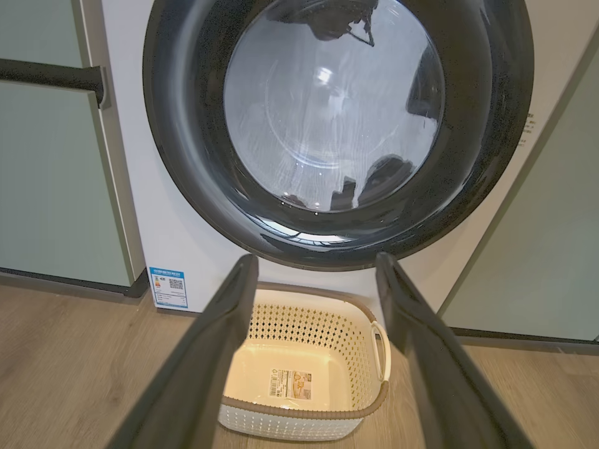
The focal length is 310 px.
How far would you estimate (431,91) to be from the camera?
1.242ft

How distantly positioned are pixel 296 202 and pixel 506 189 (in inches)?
13.20

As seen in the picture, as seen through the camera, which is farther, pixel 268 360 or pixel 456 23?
pixel 268 360

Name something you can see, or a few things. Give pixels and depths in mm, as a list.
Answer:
- basket (306, 373): 621 mm
- door (480, 156): 389 mm
- dark bar handle (12, 72): 412 mm

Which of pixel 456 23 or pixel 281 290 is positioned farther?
pixel 281 290

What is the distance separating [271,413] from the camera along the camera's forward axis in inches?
16.45

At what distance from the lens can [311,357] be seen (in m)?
0.654

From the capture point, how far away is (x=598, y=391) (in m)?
0.658

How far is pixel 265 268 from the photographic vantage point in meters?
0.589

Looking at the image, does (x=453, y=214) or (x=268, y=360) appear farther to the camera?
(x=268, y=360)

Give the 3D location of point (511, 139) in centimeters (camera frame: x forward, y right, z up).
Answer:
(36.6, 27.1, 10.9)

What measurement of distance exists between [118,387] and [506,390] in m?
0.793

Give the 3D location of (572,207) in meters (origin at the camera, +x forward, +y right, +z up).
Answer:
(0.467, 0.451, 0.028)

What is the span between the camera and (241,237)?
512 millimetres

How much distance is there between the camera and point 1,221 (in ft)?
1.869

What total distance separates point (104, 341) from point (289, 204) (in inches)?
19.43

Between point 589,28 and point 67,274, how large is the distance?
0.946 meters

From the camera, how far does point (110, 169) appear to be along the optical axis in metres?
0.496
